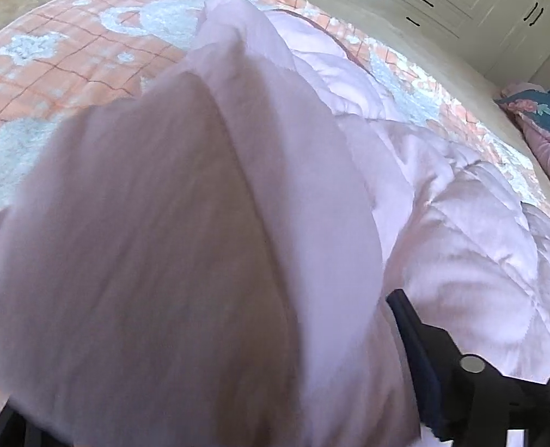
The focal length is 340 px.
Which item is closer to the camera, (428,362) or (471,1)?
(428,362)

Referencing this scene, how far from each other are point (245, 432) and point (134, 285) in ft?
0.143

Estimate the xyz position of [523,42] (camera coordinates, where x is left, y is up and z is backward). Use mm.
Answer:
(-2026, 1502, -1900)

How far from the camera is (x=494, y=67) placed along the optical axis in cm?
215.4

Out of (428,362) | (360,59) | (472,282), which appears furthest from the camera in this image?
(360,59)

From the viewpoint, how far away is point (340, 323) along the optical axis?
88 millimetres

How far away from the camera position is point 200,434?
63 mm

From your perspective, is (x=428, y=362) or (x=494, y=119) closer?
(x=428, y=362)

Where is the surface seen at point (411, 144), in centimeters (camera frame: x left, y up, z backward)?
(-8.0, 4.7, -18.2)

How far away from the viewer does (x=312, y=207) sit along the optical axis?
104 mm

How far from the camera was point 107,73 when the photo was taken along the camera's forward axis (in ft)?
0.814

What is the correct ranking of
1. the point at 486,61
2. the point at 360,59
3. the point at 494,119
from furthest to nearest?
1. the point at 486,61
2. the point at 494,119
3. the point at 360,59

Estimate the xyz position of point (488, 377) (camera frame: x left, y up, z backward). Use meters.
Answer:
(-0.051, -0.038, -0.063)

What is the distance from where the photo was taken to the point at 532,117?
37.11 inches

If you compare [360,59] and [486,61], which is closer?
[360,59]

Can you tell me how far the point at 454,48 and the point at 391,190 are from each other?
2.813 m

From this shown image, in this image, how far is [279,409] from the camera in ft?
0.232

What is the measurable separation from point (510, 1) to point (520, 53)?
0.473 m

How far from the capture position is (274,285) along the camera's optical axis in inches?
3.37

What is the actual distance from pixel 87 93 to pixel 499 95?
5.972 ft

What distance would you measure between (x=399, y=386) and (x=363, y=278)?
0.035 m

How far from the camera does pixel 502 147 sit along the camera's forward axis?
2.240ft

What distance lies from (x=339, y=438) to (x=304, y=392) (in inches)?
0.60
